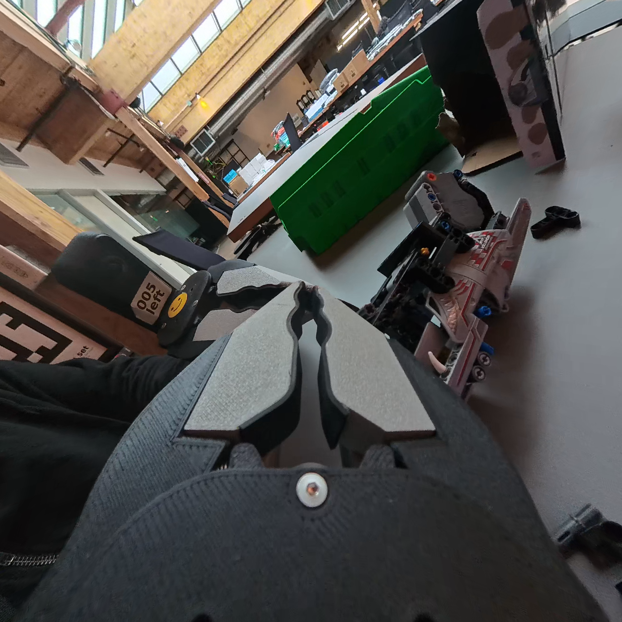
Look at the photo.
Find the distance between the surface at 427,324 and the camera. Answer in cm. 12.3
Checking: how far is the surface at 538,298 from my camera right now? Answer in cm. 16.2
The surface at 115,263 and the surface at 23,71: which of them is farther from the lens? surface at 23,71
